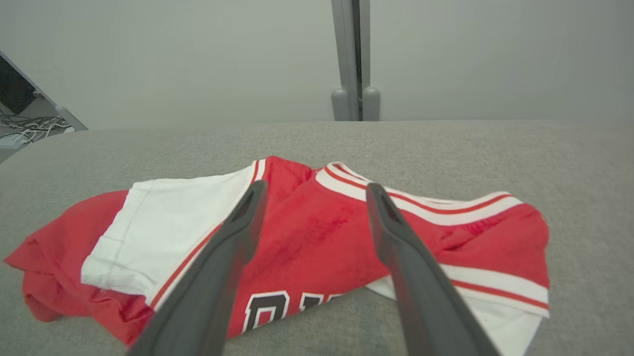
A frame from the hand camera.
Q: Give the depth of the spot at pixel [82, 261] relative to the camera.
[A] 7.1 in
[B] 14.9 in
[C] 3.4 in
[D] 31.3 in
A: [A] 7.1 in
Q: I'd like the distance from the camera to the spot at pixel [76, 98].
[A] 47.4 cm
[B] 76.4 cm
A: [B] 76.4 cm
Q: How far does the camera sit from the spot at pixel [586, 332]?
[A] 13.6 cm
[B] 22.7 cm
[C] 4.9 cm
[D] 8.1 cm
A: [A] 13.6 cm
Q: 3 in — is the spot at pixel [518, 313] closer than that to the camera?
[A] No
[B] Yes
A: [A] No
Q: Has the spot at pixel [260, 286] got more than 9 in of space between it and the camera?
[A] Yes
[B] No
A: [B] No
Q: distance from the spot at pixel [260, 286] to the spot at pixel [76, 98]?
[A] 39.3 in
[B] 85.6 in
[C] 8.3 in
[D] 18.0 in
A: [A] 39.3 in
